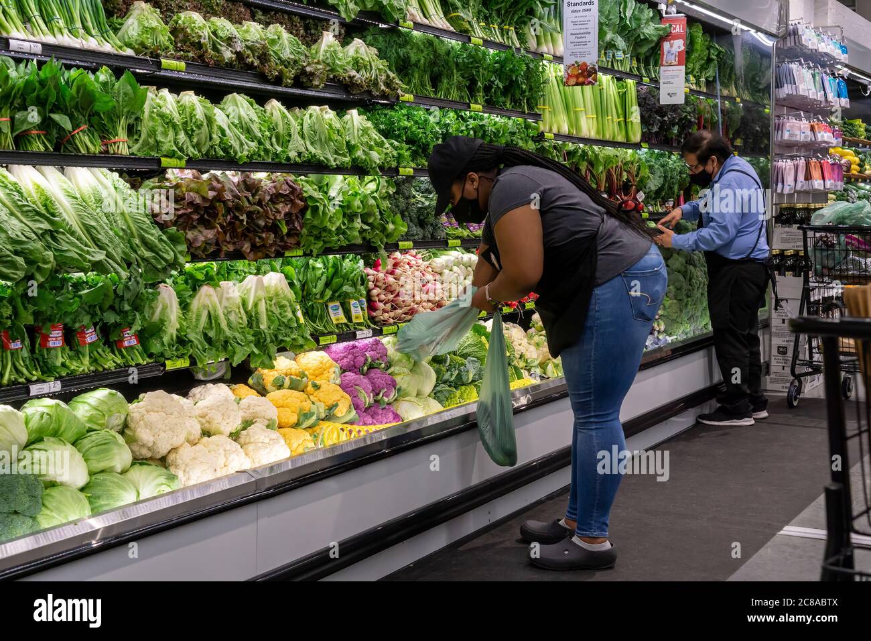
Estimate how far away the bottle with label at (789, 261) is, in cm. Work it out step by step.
Endpoints: (790, 249), (790, 276)
Physical size ≈ 23.6 cm
Apparent size = 276 − 249 = 27 px
Focal length ≈ 860 px
Distance = focal length × physical size / apparent size = 860 × 23.6 / 27 = 751.7 cm
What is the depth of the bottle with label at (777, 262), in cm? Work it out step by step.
Endpoints: (777, 249), (777, 275)
Physical size ≈ 23.0 cm
Apparent size = 275 − 249 = 26 px
Distance = focal length × physical size / apparent size = 860 × 23.0 / 26 = 760.8 cm
